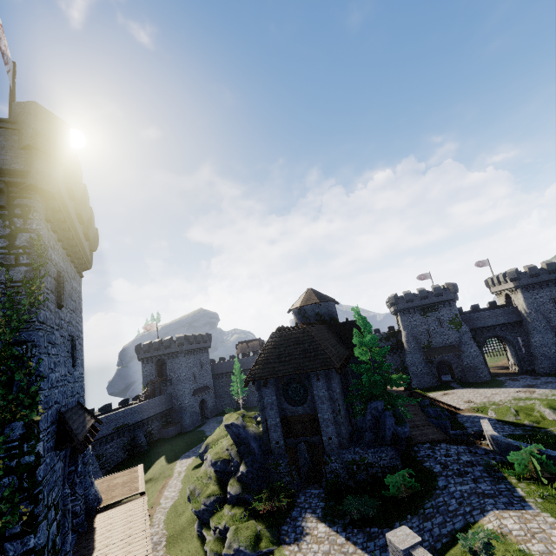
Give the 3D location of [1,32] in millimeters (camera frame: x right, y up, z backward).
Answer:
(-10808, 9587, -10859)

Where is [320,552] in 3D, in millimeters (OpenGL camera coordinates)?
(2090, -13595, -13789)

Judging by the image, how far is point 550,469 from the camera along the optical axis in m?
13.0

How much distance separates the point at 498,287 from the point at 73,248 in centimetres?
6663

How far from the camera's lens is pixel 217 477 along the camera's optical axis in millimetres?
20312

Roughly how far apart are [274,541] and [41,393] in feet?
45.9

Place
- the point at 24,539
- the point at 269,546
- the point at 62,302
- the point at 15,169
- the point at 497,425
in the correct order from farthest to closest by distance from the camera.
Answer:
the point at 497,425, the point at 269,546, the point at 62,302, the point at 15,169, the point at 24,539

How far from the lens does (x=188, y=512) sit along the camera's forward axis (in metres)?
22.3

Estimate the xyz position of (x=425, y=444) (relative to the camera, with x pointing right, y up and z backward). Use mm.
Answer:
(9758, -11024, -18422)

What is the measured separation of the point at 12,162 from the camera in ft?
32.5

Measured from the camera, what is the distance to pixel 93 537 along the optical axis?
12406mm

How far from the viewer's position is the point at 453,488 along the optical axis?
1385cm

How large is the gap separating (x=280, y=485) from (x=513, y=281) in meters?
52.3

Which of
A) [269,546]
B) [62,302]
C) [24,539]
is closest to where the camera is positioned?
[24,539]

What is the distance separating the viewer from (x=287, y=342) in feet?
71.5

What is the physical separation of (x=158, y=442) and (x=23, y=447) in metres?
45.4

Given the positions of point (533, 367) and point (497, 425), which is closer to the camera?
point (497, 425)

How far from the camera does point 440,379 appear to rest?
164 ft

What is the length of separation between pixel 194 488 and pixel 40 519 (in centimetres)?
1509

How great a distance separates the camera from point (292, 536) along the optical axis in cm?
1505

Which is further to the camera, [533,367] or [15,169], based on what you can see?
[533,367]

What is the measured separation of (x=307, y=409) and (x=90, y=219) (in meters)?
19.0

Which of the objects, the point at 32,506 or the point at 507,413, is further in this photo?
the point at 507,413
